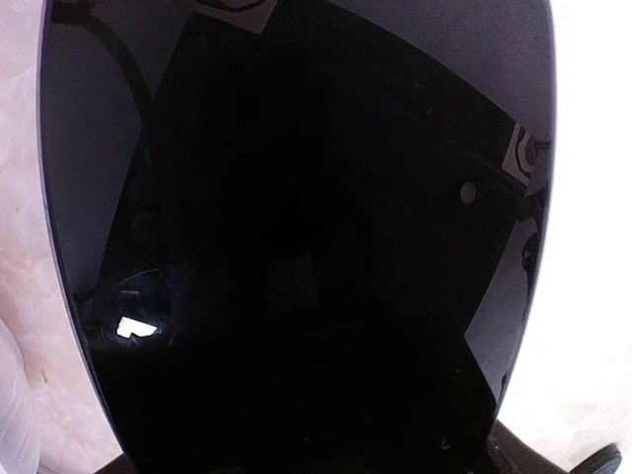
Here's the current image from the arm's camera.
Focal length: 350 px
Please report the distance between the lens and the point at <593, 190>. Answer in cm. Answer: About 12.3 centimeters.
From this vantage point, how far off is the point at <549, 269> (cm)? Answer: I'd estimate 13.2 centimeters.
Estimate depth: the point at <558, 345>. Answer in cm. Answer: I'd say 14.8 centimeters.
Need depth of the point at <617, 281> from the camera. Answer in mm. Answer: 142 millimeters from the camera.
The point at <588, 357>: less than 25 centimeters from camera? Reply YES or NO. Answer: YES.
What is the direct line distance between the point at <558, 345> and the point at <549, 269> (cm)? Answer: 5.1 centimeters
